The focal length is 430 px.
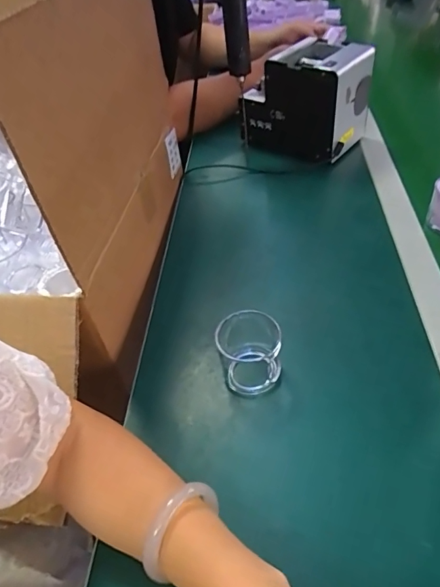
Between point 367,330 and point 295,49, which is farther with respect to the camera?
point 295,49

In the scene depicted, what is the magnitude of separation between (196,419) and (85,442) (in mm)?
104

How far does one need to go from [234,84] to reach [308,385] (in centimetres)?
59.9

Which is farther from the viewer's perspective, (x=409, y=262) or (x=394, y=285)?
(x=409, y=262)

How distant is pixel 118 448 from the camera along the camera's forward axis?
32.4cm

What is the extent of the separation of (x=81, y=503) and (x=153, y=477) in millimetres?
53

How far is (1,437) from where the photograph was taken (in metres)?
0.273

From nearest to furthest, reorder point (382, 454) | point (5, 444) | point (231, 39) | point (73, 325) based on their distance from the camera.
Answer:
point (5, 444), point (382, 454), point (73, 325), point (231, 39)

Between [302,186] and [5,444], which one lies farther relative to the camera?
[302,186]

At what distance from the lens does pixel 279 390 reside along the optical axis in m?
0.402

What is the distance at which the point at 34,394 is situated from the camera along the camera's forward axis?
0.296 m

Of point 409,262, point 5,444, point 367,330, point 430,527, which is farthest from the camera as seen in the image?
point 409,262

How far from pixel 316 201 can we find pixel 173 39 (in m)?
0.737

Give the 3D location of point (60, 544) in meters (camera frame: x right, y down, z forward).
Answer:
(-0.156, 0.248, 0.434)

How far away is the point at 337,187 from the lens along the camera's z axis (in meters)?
0.639

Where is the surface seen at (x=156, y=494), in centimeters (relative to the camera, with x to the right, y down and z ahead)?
(-4.3, 13.8, 29.8)

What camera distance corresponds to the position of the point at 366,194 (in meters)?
0.610

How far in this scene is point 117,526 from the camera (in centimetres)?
29.6

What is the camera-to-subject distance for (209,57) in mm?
1096

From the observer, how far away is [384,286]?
1.589ft

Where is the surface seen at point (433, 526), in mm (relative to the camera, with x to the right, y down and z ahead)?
(160, 174, 307)

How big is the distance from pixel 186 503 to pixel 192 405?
0.383 feet
